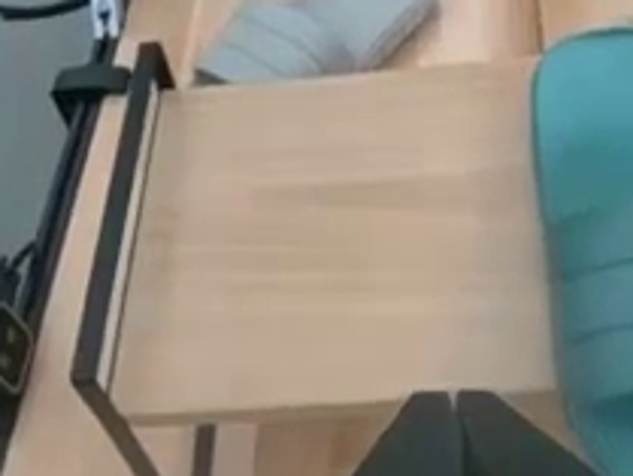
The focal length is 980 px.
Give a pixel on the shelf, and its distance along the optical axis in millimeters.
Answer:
(316, 234), 463 millimeters

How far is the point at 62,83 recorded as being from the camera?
776mm

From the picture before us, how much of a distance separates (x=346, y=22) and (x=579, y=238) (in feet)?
1.282

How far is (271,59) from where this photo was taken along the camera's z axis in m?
0.672

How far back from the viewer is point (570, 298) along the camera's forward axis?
0.364 meters

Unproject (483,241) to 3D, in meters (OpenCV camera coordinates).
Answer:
(0.077, 0.001, 0.445)

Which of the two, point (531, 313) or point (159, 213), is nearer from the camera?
point (531, 313)

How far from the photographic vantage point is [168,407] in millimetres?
418

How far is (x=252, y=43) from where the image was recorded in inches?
26.92

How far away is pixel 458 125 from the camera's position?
0.491 m

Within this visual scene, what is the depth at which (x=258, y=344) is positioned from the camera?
16.96 inches

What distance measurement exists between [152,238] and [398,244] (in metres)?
0.118

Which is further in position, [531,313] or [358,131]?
[358,131]

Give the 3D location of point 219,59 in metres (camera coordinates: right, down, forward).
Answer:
(-0.066, -0.125, 0.693)

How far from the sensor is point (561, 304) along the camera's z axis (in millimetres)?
369

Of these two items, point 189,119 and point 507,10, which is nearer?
point 189,119

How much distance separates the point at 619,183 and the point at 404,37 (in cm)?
37.3

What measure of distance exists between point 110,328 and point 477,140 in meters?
0.198
